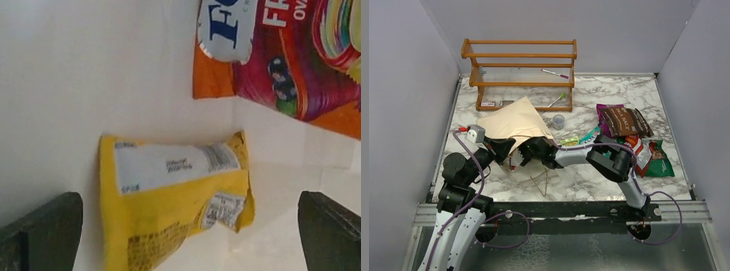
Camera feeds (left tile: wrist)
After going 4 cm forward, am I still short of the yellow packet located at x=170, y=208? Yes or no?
no

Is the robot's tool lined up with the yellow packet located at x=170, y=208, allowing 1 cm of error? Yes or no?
no

